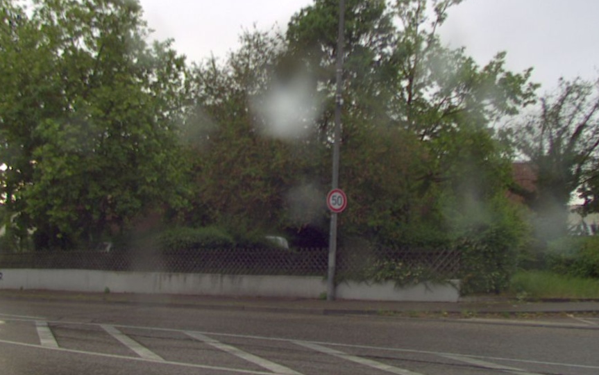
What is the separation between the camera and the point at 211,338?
1192 cm

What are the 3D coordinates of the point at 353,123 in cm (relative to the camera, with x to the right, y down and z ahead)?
(146, -170, 2001)

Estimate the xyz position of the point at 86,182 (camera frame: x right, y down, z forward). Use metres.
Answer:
(-7.70, -0.19, 24.34)

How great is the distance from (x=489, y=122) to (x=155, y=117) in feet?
40.9

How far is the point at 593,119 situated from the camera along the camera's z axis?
2461 centimetres

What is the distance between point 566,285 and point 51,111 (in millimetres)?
17783

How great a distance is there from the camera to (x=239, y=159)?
1957 cm

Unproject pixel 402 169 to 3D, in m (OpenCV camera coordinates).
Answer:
(3.02, -0.52, 21.46)

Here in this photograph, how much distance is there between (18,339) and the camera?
11.8 m

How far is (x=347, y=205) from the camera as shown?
18.5 meters

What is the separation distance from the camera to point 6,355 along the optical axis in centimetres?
976

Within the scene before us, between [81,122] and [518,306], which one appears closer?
[518,306]

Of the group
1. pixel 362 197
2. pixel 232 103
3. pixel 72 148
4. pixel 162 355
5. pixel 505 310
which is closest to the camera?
pixel 162 355

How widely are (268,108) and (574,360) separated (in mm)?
12441

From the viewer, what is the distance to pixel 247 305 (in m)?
17.1

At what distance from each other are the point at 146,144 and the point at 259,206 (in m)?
6.65

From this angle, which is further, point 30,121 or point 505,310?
point 30,121

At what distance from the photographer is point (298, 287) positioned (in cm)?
1916

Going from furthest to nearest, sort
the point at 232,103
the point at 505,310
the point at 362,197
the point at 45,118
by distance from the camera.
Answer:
the point at 45,118
the point at 232,103
the point at 362,197
the point at 505,310

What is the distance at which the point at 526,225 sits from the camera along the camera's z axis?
56.1 ft

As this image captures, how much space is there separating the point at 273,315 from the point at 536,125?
37.8 ft

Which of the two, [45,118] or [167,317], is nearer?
[167,317]

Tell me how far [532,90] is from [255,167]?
10.1 metres
